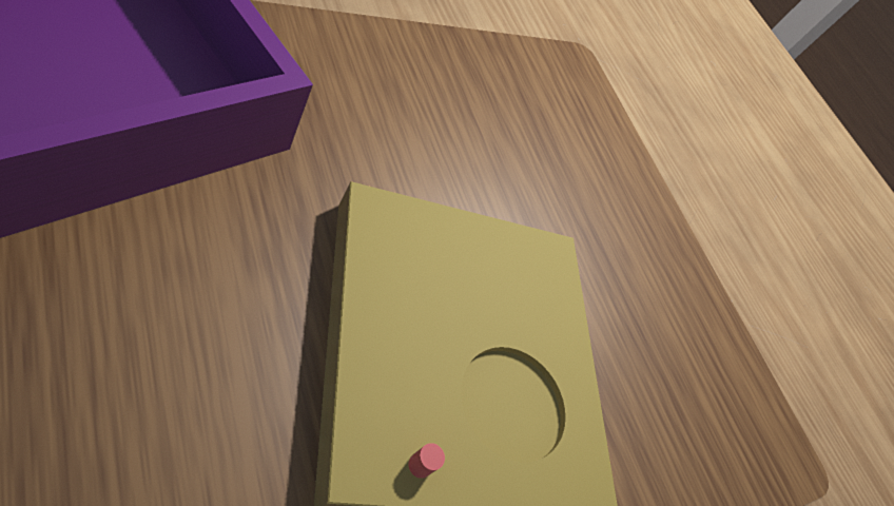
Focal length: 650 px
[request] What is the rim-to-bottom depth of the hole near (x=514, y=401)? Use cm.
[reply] 0.4
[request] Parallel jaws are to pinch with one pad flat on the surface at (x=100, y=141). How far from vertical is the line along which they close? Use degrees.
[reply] 89
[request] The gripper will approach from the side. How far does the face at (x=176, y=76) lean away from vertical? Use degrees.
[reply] 90
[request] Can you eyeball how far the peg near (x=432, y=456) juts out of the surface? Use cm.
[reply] 1.2
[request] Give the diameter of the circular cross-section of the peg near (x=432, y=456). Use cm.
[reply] 1.0
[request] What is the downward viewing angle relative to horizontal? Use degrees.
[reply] 49
